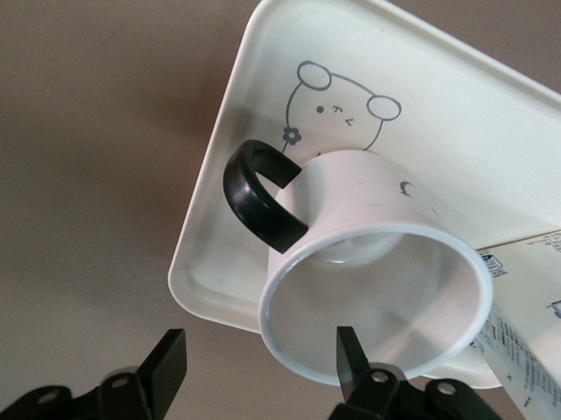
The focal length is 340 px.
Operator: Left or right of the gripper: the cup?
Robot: right
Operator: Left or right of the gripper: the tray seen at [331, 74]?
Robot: right
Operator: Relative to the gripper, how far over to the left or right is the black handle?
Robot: 0.3 cm right
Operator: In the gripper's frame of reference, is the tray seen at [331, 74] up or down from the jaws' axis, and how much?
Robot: 13.1 cm up
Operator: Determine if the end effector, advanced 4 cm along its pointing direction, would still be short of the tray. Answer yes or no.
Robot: no
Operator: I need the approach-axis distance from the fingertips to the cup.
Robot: 6.8 cm
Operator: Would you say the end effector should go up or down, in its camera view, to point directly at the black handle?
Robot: up
